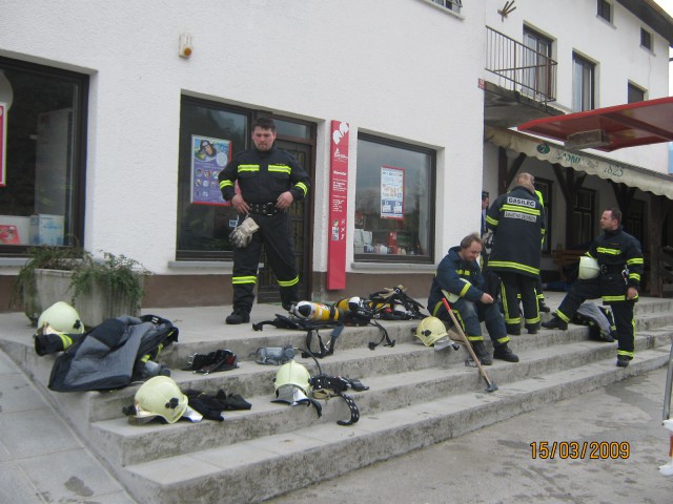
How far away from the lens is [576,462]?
16.3ft

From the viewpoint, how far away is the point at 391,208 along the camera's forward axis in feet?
33.2

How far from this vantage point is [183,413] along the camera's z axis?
13.5 feet

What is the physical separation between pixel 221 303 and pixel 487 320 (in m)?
3.08

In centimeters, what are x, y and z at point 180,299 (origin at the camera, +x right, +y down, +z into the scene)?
(-175, 54, 727)

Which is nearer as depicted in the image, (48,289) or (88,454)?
(88,454)

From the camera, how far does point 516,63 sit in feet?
42.9

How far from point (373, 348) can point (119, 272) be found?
8.30 feet

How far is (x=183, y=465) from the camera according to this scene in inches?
150

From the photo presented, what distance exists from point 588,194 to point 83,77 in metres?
14.3

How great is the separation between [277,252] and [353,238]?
309 centimetres

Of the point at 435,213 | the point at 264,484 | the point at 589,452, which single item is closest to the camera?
the point at 264,484

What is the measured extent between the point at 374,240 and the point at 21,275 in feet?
18.0

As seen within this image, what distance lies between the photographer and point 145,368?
447 centimetres

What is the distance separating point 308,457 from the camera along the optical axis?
13.8 ft

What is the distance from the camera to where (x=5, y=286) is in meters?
5.99

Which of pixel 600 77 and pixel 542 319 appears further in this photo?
pixel 600 77

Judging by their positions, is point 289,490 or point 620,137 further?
point 620,137

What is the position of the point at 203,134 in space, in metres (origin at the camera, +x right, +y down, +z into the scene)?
(-1.55, -1.37, 7.59)

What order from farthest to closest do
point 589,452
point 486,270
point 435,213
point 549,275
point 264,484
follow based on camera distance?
1. point 549,275
2. point 435,213
3. point 486,270
4. point 589,452
5. point 264,484

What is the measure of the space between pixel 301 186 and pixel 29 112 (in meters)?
2.74

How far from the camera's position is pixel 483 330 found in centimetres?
787

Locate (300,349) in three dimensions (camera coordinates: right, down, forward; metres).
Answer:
(-0.32, 0.87, 5.79)
